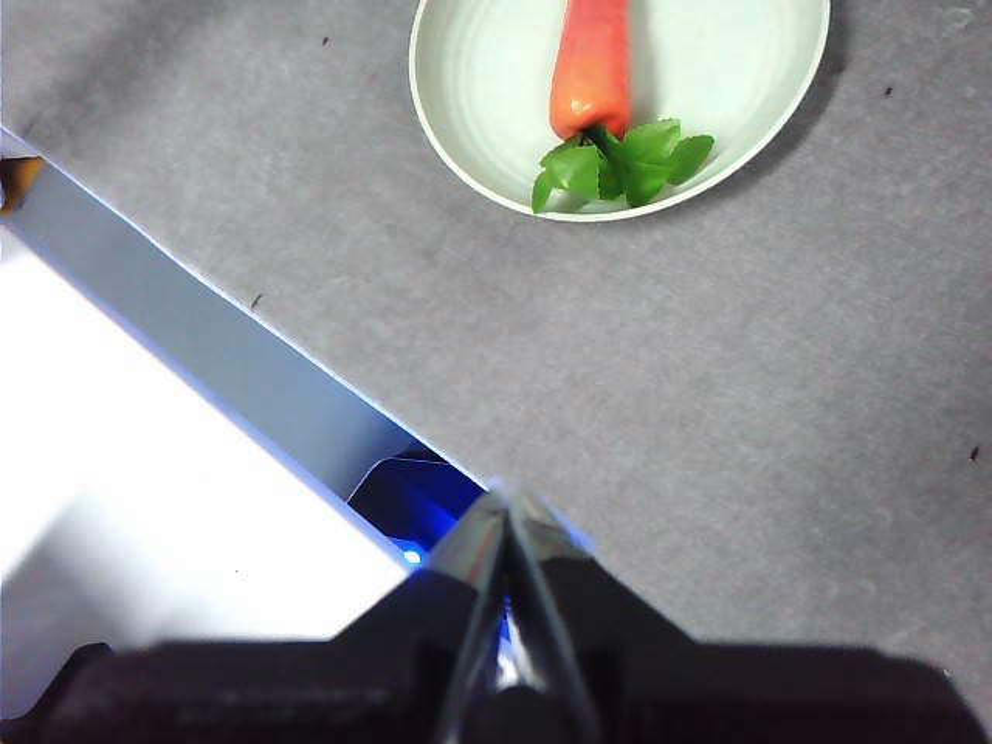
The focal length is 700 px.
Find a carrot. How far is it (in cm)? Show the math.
Location: (591, 86)
Opposite edges: (555, 69), (628, 69)
Size in the image = 628 - 555 = 73 px
Physical size: about 3.3 cm
Depth = focal length * physical size / size in the image = 700 * 3.3 / 73 = 31.6 cm
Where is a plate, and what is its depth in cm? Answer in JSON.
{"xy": [724, 65], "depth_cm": 34.2}
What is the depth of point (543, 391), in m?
0.335
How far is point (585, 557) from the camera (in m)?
0.102
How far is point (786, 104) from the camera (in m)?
0.309
